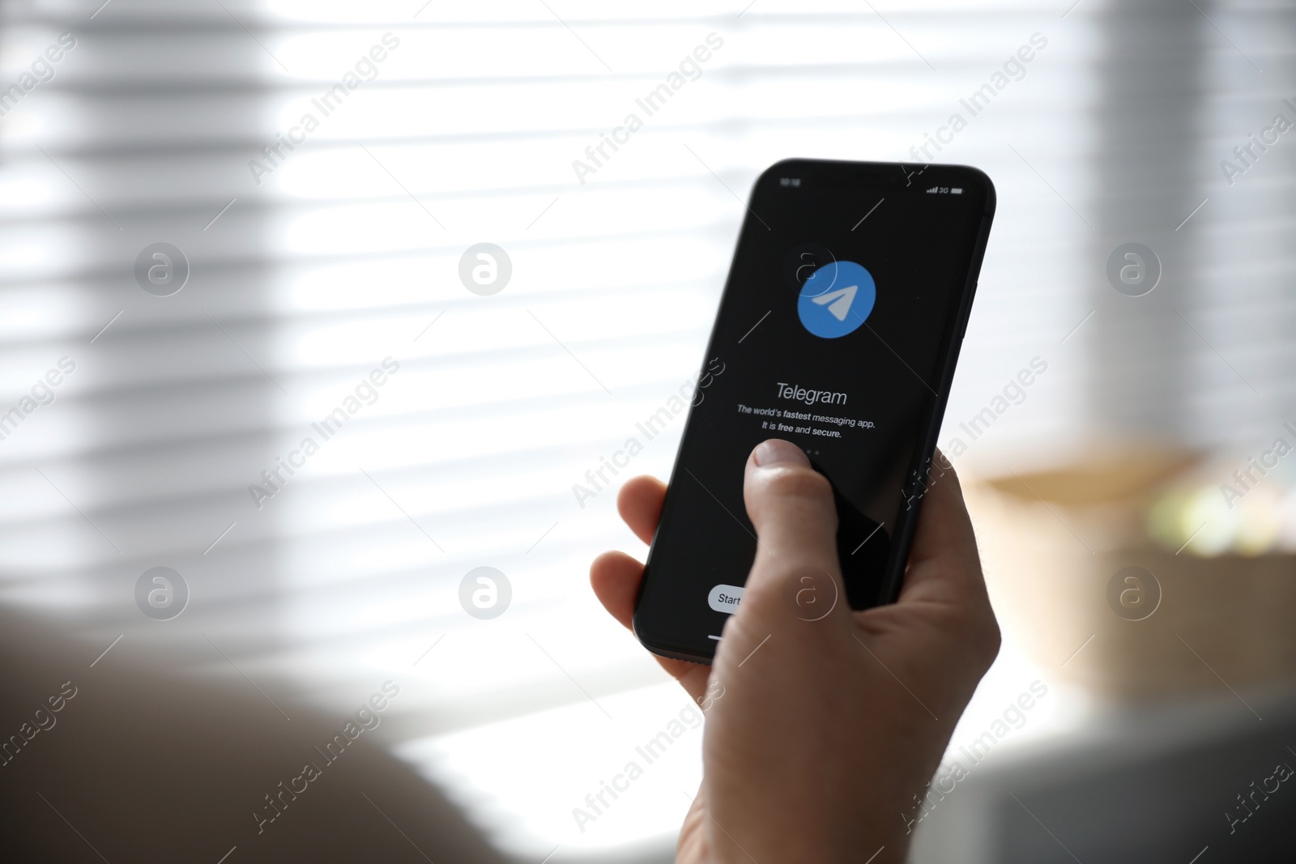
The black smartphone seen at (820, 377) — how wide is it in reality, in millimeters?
About 68 millimeters.
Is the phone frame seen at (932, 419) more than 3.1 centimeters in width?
Yes.
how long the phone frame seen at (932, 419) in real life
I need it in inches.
About 5.9 inches.
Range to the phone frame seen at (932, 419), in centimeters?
About 35.8 centimeters.
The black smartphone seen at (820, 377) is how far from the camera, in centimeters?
About 37.3 centimeters.
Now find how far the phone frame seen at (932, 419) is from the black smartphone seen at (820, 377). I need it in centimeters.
About 3.4 centimeters.
